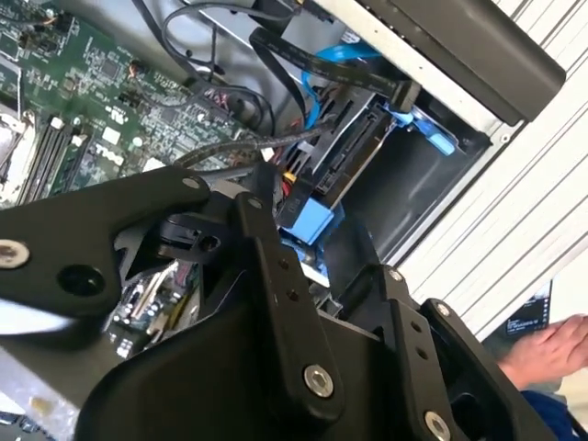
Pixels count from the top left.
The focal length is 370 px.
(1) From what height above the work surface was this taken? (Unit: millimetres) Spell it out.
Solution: Three hundred forty-three millimetres
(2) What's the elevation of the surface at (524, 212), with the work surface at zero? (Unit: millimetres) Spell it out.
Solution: Zero millimetres
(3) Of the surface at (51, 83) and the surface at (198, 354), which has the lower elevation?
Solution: The surface at (51, 83)
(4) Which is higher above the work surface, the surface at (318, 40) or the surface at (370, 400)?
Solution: The surface at (370, 400)
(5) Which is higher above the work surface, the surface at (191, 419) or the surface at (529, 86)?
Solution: The surface at (191, 419)
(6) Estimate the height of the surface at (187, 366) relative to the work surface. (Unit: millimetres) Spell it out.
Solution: Two hundred ninety-five millimetres
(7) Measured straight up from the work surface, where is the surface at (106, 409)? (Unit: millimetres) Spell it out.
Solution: Three hundred six millimetres
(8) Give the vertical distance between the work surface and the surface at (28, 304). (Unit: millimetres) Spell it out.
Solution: Two hundred ninety-four millimetres
